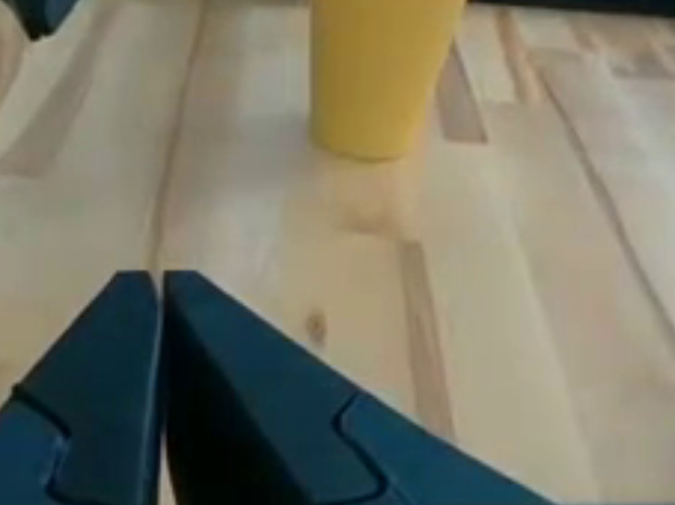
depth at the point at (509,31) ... 676 millimetres
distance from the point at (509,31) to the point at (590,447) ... 370 millimetres
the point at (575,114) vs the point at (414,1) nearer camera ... the point at (414,1)
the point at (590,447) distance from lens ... 374 millimetres
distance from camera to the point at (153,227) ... 439 millimetres
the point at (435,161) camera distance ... 521 millimetres
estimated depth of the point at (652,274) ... 465 millimetres
